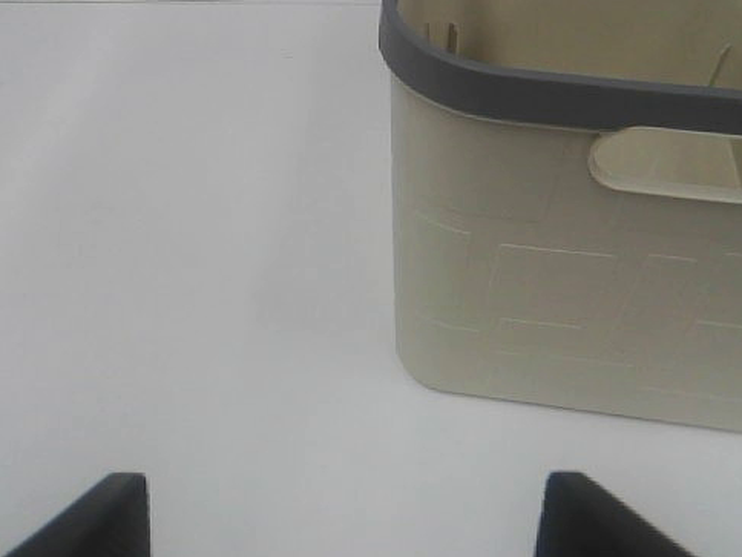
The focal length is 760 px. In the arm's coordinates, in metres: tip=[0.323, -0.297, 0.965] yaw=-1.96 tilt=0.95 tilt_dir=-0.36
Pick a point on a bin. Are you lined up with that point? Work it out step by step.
Bin: at (587, 292)
Going straight down, the gripper lands: below the image
Error right in the image ≈ 0.103 m
Error up in the image ≈ 0.152 m
Image right, in the arm's axes = (cos(yaw), sin(yaw)) = (cos(-1.96), sin(-1.96)) = (-0.379, -0.925)
Image up, in the arm's axes = (-sin(yaw), cos(yaw)) = (0.925, -0.379)
Move = error right × image right + error up × image up = 0.103 × (-0.379, -0.925) + 0.152 × (0.925, -0.379) = (0.102, -0.153) m
Target = tip + move = (0.323, -0.297) + (0.102, -0.153) = (0.425, -0.450) m
Length of the move = √(0.102² + (-0.153)²) = 0.184 m
Lined up (within 0.02 m)? 0.184 ≥ 0.02, so no
